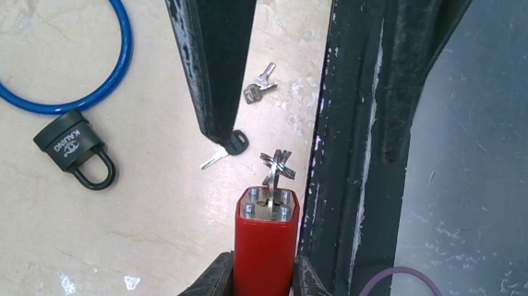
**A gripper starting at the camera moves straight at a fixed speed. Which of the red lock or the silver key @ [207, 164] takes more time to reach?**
The silver key

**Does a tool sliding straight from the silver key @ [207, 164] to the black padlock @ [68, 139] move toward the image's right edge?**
No

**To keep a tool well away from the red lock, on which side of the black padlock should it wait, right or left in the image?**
Left

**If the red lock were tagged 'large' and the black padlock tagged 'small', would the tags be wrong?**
Yes

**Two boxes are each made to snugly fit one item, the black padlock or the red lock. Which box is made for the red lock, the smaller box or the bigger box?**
The smaller box

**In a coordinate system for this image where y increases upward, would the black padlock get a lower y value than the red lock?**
No

